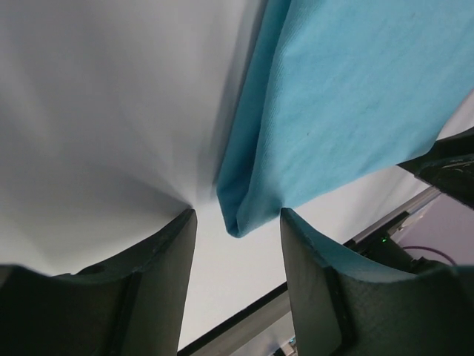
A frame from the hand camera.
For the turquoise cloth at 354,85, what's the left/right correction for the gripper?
Probably 5.8 cm to the right.
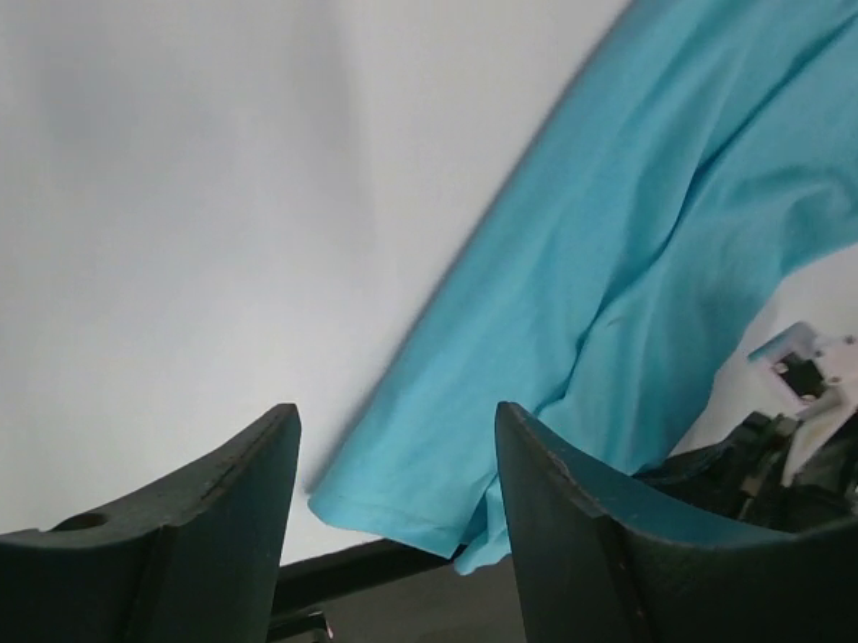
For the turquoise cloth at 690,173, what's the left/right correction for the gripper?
Probably 14.4 cm to the right.
